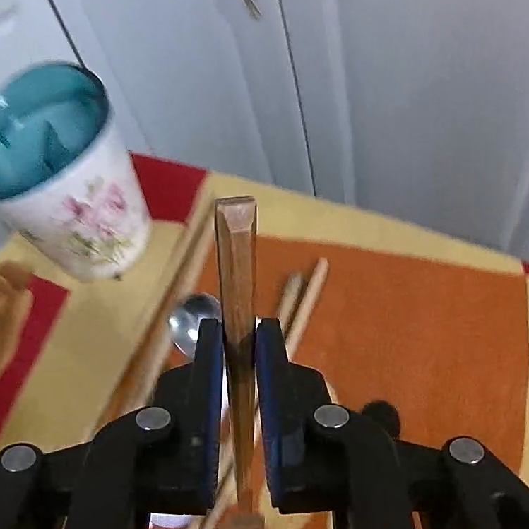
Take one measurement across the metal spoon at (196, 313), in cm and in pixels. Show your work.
Physical size ≈ 4.0 cm
Endpoints: (175, 344), (210, 295)
Size in pixels = sqrt((210 - 175)^2 + (344 - 295)^2) = 60 px
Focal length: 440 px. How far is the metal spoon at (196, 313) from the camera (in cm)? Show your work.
Distance = focal length * physical size / size in pixels = 440 * 4.0 / 60 = 29.3 cm
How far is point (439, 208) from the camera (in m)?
0.647
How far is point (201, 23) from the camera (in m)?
0.595
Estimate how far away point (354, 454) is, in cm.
6.7
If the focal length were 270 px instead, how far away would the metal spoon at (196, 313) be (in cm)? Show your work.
Distance = focal length * physical size / size in pixels = 270 * 4.0 / 60 = 18.0 cm
